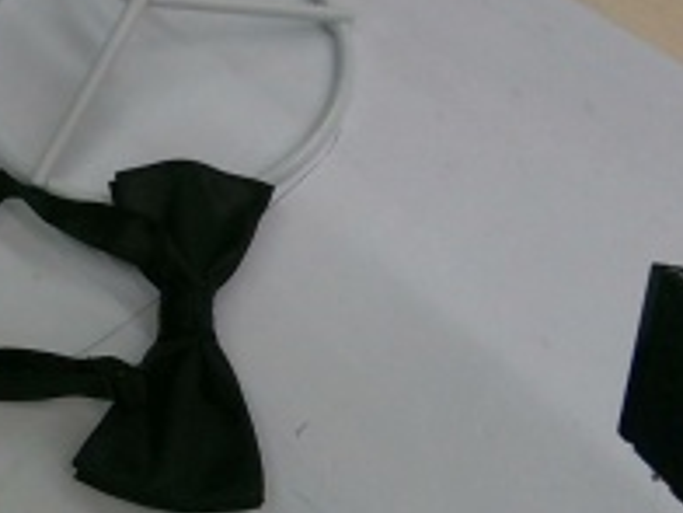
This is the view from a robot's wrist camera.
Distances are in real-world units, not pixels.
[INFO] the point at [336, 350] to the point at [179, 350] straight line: 4.8 cm
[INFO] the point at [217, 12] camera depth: 26.5 cm
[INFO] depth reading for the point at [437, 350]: 22.4 cm
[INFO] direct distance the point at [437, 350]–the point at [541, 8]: 14.6 cm
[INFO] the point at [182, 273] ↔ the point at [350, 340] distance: 5.2 cm
